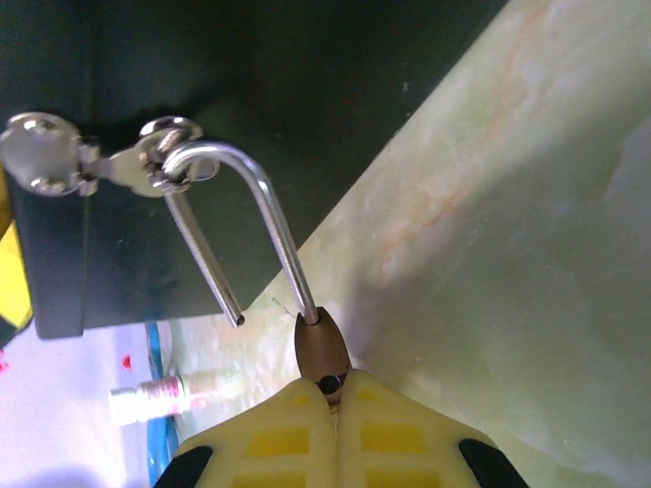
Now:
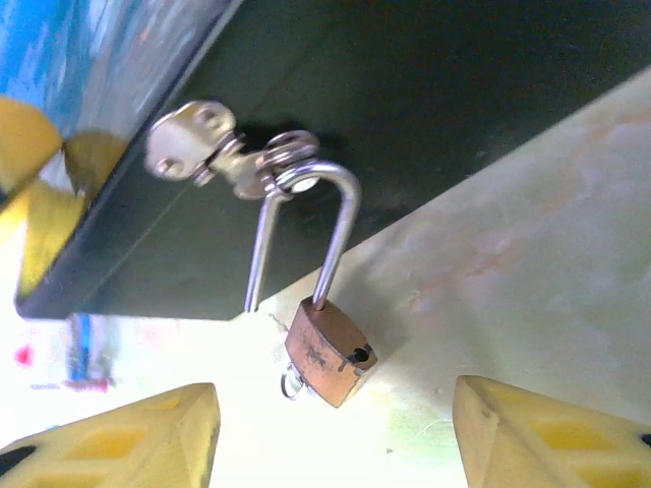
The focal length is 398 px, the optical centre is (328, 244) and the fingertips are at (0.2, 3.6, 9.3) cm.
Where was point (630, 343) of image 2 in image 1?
[599, 278]
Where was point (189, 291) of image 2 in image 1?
[183, 291]
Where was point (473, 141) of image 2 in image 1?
[393, 74]
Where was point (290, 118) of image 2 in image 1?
[144, 106]
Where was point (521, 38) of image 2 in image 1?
out of view
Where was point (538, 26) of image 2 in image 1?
out of view
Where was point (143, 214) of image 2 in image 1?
[70, 233]
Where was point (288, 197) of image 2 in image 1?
[180, 189]
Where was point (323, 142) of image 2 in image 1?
[200, 119]
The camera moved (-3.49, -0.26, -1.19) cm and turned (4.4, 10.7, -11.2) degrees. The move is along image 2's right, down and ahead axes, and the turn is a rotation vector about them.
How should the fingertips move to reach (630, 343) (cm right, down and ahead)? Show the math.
In image 1: (599, 278)
Lens distortion: small
Without the rotation = (599, 278) rotated by (-4.4, -10.7, 11.2) degrees = (491, 345)
Disparity in x = 491 − 630 = -139 px
Pixels from centre = 491 − 328 = 163 px
Depth = (focal length × move right − pixels from centre × move ahead) ÷ disparity = (398 × (-3.49) − 163 × (-1.19)) ÷ (-139) = (-1389.02 − (-193.97)) ÷ (-139) = -1195.05 ÷ (-139) = 8.6 cm
Right of the camera = (x − centre x) × depth ÷ focal length = (630 − 328) × 8.6 ÷ 398 = 6.5 cm
Down from the camera = (y − centre y) × depth ÷ focal length = (343 − 244) × 8.6 ÷ 398 = 2.1 cm
Offset = (right, down, depth) − fingertips = (6.5, 2.1, 8.6) − (0.2, 3.6, 9.3) = (6.3, -1.5, -0.7) cm
Would closing now pinch that exact spot? no
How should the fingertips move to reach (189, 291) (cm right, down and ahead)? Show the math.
In image 1: (183, 291)
Lens distortion: small
Without the rotation = (183, 291) rotated by (-4.4, -10.7, 11.2) degrees = (79, 288)
Disparity in x = 79 − 189 = -110 px
Pixels from centre = 79 − 328 = -249 px
Depth = (focal length × move right − pixels from centre × move ahead) ÷ disparity = (398 × (-3.49) − (-249) × (-1.19)) ÷ (-110) = (-1389.02 − 296.31) ÷ (-110) = -1685.33 ÷ (-110) = 15.3 cm
Right of the camera = (x − centre x) × depth ÷ focal length = (189 − 328) × 15.3 ÷ 398 = -5.3 cm
Down from the camera = (y − centre y) × depth ÷ focal length = (291 − 244) × 15.3 ÷ 398 = 1.8 cm
Offset = (right, down, depth) − fingertips = (-5.3, 1.8, 15.3) − (0.2, 3.6, 9.3) = (-5.5, -1.8, 6.0) cm
Would closing now pinch that exact spot? no
